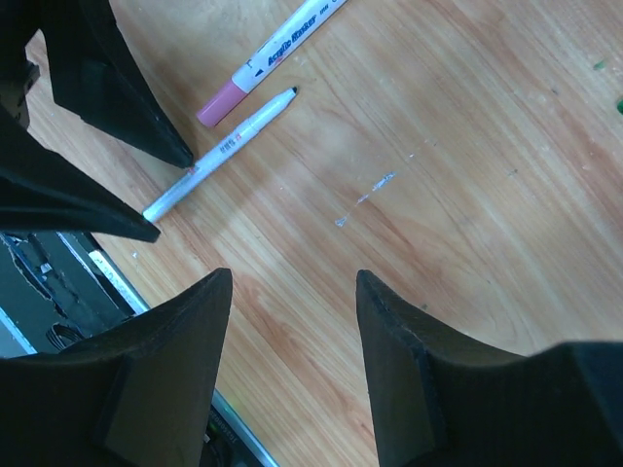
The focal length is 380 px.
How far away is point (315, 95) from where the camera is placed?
20.1 cm

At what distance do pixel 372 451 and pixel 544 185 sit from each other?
18.4 cm

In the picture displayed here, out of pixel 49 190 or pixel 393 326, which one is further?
pixel 49 190

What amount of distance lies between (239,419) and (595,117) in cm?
26.9

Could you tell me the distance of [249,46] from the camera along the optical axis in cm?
20.6

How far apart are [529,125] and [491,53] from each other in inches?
1.48

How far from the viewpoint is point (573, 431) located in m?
0.03

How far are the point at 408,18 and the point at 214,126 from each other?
0.388 ft

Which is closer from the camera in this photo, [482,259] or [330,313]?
[482,259]

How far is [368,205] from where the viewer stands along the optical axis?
0.20 m

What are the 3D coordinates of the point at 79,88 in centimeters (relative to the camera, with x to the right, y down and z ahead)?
(-11.5, -7.2, 18.7)

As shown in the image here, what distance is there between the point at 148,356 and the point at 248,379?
193mm

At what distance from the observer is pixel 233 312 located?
0.24 metres

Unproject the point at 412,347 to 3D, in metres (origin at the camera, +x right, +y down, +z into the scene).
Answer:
(0.021, 0.023, 0.075)

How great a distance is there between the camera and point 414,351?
0.07 meters

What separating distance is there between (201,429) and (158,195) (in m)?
0.17

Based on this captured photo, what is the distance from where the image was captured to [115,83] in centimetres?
17.9

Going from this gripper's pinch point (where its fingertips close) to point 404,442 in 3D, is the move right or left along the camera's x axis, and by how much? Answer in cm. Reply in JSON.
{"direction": "right", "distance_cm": 2.6}

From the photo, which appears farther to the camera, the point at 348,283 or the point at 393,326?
the point at 348,283

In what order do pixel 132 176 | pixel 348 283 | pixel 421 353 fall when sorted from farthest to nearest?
pixel 132 176 → pixel 348 283 → pixel 421 353

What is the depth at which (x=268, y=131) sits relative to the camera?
21.3 cm

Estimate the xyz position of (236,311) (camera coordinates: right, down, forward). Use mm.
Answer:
(-47, 52, 244)

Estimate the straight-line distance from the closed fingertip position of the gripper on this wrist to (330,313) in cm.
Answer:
8.2

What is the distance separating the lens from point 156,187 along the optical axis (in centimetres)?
24.3

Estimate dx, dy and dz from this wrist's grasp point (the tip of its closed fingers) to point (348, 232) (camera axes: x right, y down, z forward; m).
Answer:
(0.029, -0.019, 0.061)

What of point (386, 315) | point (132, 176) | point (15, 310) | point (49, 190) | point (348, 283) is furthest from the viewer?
point (15, 310)

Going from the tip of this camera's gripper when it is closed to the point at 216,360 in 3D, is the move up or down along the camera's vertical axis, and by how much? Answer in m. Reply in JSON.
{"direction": "down", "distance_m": 0.025}
